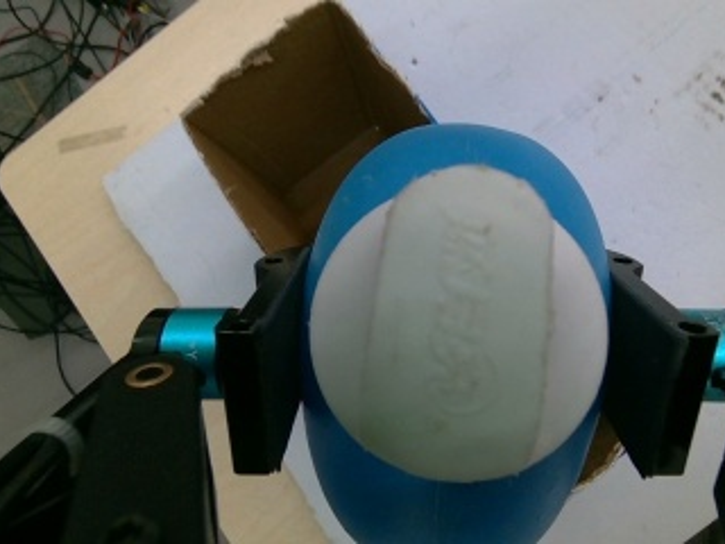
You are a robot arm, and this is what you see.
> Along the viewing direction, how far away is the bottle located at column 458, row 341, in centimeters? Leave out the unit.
6.8
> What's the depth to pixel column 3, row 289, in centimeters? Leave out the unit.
118.0
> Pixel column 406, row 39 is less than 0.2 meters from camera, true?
No
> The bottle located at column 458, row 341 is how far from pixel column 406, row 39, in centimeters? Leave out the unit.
38.3
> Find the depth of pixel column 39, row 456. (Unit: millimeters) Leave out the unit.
68
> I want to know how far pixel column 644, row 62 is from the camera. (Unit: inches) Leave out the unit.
14.3
